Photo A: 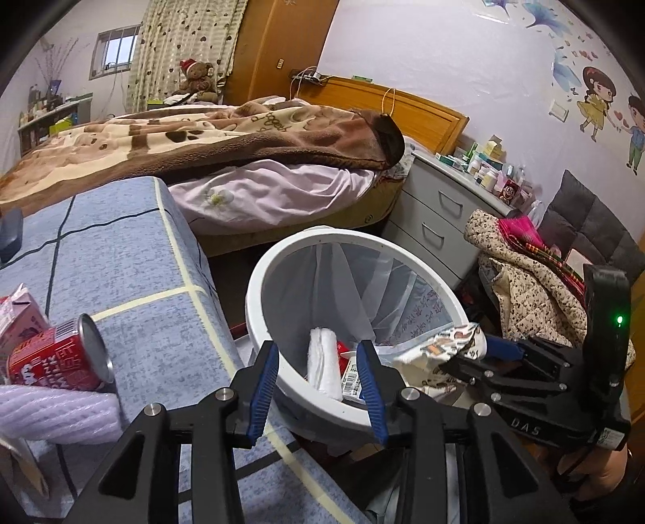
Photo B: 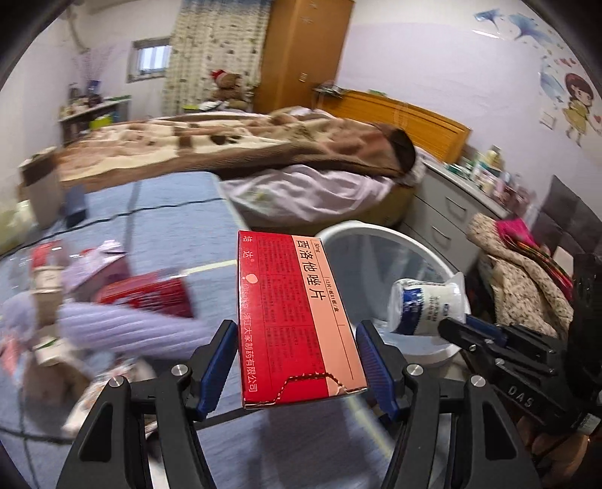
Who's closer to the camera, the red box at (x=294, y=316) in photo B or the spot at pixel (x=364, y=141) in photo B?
The red box at (x=294, y=316) in photo B.
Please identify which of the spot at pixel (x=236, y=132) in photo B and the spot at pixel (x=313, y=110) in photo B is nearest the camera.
The spot at pixel (x=236, y=132) in photo B.
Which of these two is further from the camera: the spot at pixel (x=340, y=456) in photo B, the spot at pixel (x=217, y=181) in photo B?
The spot at pixel (x=217, y=181) in photo B.
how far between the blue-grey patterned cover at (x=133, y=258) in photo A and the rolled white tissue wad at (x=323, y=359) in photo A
Around 250 mm.
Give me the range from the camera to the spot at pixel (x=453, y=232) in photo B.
Around 745 mm.
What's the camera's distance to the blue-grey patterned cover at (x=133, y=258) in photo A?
Around 200 mm.
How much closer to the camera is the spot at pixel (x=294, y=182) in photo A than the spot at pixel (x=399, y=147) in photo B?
187 mm.
